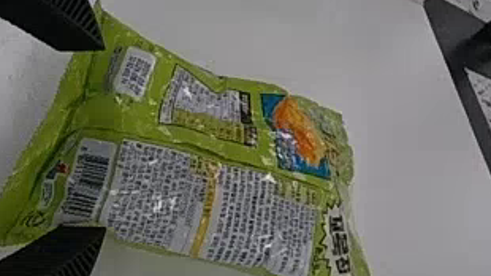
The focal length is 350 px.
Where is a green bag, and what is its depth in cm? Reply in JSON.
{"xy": [203, 170], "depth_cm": 20.2}
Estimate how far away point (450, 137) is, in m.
0.435
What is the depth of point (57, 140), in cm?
20.3
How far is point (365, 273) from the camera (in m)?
0.240
